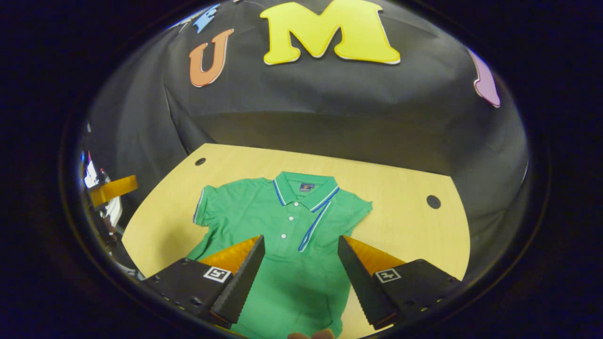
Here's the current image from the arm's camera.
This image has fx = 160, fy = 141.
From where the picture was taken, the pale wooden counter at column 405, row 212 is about 30.4 centimetres away.
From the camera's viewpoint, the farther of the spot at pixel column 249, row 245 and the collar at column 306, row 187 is the collar at column 306, row 187.
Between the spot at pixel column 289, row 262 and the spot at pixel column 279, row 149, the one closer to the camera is the spot at pixel column 289, row 262.
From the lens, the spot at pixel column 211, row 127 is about 55.4 centimetres away.
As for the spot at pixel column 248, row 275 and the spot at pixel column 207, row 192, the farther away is the spot at pixel column 207, row 192.
